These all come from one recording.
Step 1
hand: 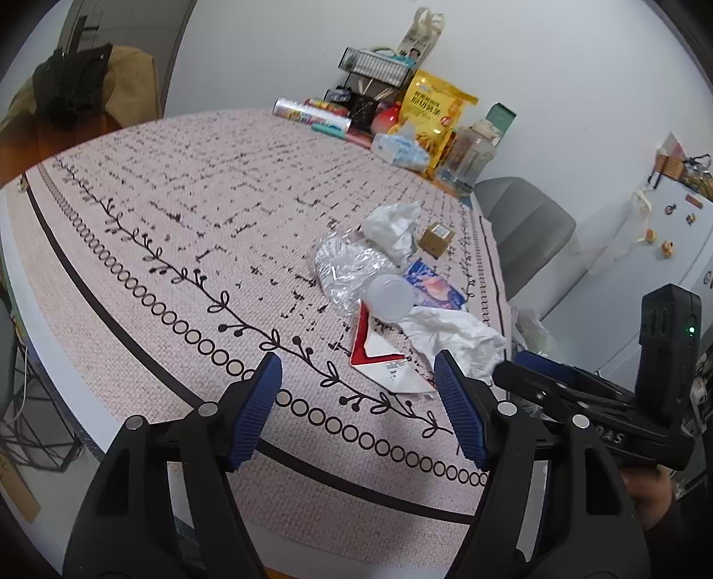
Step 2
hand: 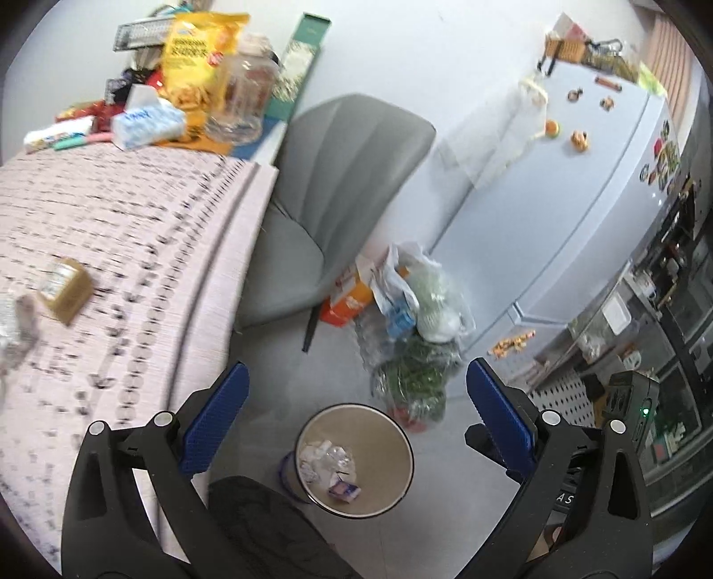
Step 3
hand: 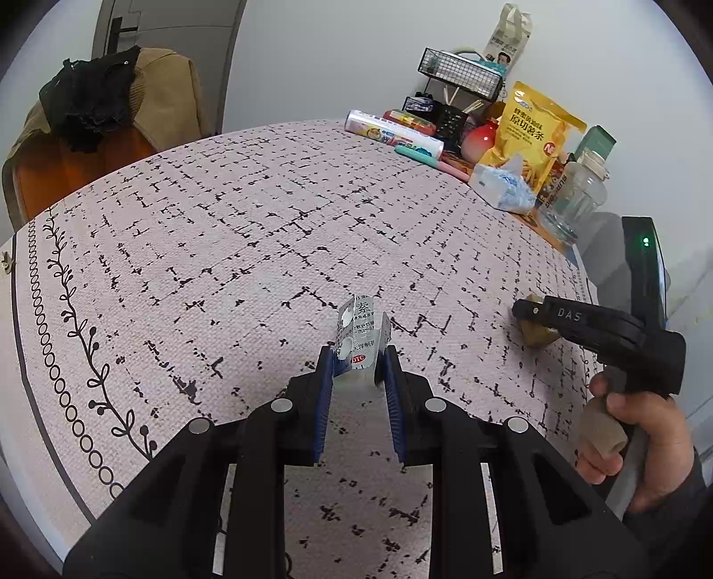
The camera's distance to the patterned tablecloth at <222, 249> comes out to 19.6 cm.
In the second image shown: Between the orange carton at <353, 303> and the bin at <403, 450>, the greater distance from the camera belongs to the orange carton.
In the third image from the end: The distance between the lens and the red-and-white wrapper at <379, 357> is 18.6 cm.
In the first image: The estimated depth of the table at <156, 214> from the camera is 19.4 cm.
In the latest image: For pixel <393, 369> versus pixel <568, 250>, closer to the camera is pixel <393, 369>.
